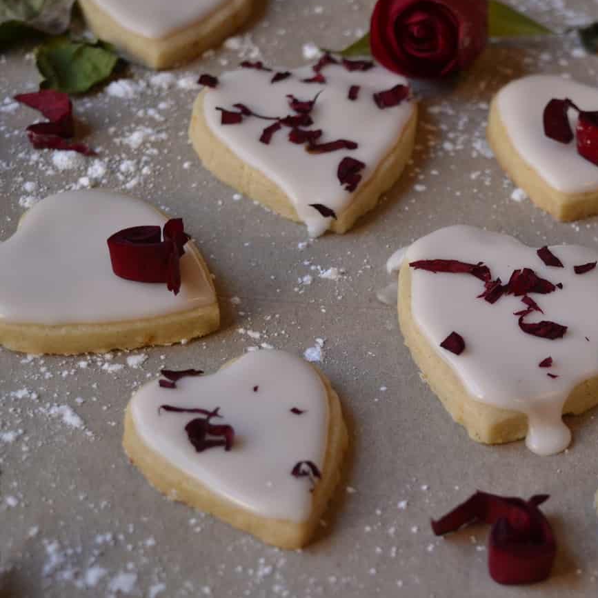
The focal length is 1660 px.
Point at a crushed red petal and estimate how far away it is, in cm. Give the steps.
Position in the image: (507, 535)
Edge pixels: (460, 504), (552, 565)
Span in pixels = √((552 − 460)² + (565 − 504)²) = 110 px
Real span ≈ 2.6 cm
Distance from the camera = focal length × real span / span in pixels = 1660 × 2.6 / 110 = 39.2 cm
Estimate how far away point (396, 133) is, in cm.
49.7
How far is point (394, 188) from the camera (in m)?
0.50
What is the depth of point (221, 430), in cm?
41.1
